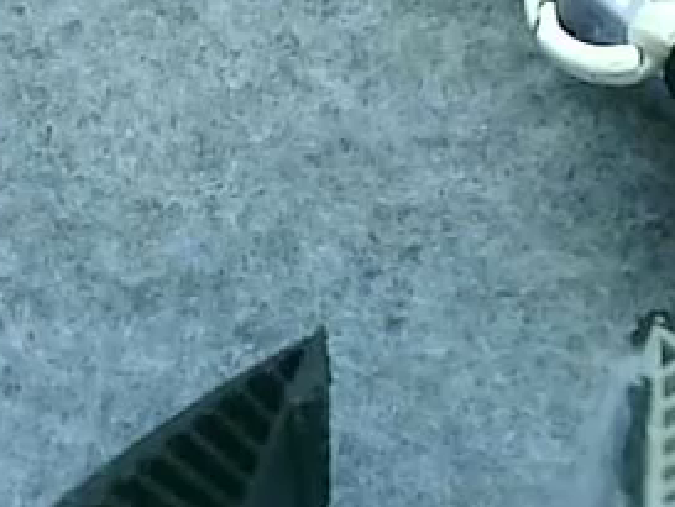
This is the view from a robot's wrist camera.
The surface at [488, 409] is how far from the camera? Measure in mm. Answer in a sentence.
In camera coordinates, the surface at [488, 409] has a depth of 145 mm.

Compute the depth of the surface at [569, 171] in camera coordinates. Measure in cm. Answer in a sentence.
The surface at [569, 171] appears at a camera distance of 14.8 cm.

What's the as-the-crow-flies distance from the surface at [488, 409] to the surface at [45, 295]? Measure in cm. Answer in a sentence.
Between the surface at [488, 409] and the surface at [45, 295], the distance is 6.2 cm.

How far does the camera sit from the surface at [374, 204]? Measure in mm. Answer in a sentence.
The camera is separated from the surface at [374, 204] by 151 mm.

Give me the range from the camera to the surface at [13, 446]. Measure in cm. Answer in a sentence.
From the lens, the surface at [13, 446] is about 15.3 cm away.

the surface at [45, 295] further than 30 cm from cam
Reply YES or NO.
NO.

